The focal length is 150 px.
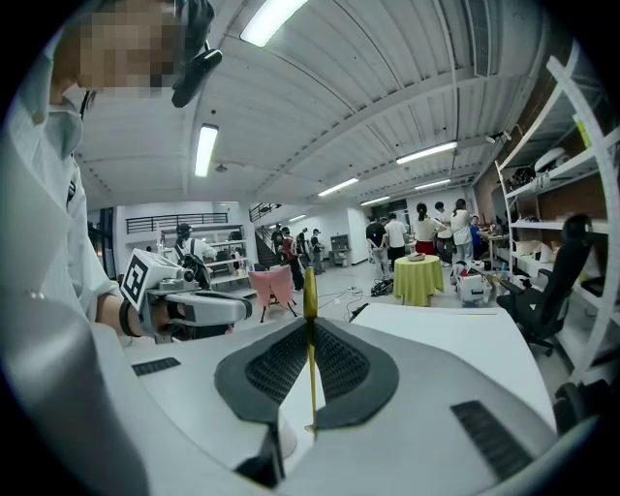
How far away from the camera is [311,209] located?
5479mm

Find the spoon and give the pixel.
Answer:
(310, 291)

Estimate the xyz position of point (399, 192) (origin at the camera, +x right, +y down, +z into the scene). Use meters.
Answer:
(3.328, -2.062, 4.825)

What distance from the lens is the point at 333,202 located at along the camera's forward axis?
5.27 metres

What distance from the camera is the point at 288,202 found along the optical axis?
15.971ft

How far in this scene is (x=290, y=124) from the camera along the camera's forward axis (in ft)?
6.01

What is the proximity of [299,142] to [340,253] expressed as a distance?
3.99 m

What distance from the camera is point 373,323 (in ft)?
1.78

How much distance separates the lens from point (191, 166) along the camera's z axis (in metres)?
2.02

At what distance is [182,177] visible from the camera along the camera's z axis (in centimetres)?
210.7

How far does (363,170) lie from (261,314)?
430.8 centimetres

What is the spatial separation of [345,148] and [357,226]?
127.73 inches

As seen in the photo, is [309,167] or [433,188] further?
[433,188]

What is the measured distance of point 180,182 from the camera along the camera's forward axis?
2.55 m

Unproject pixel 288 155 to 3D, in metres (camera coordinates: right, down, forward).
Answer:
(-0.456, -1.856, 2.666)

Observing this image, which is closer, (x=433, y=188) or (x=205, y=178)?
(x=205, y=178)

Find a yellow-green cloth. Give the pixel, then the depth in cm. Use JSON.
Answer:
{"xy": [418, 276], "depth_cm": 150.8}

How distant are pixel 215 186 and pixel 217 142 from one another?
1.72 m

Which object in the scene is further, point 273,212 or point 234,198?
point 273,212
